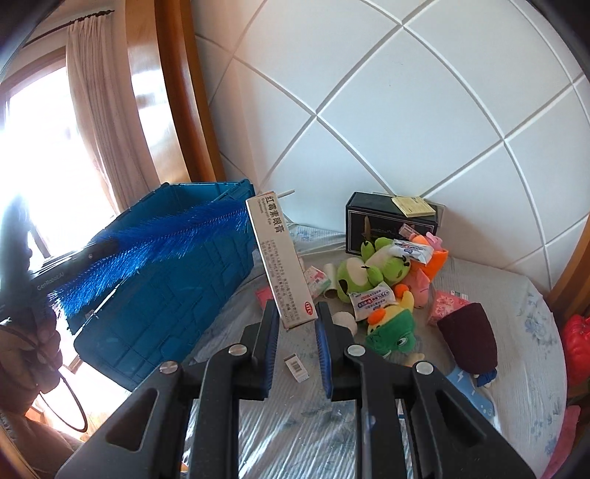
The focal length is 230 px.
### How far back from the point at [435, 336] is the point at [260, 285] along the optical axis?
It's 23.3 cm deeper.

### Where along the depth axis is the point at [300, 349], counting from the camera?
Roughly 52.0 cm.

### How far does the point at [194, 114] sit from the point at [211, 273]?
approx 66.8 cm

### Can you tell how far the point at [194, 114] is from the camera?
That's 72.2 cm.

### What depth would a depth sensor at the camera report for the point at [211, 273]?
The point at [211, 273] sits about 50.3 cm away.

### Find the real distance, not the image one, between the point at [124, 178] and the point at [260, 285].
Around 144.9 cm, point to point.

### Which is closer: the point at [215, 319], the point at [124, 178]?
The point at [215, 319], I think.

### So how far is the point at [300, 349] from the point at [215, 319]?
I'd say 27.0 cm.

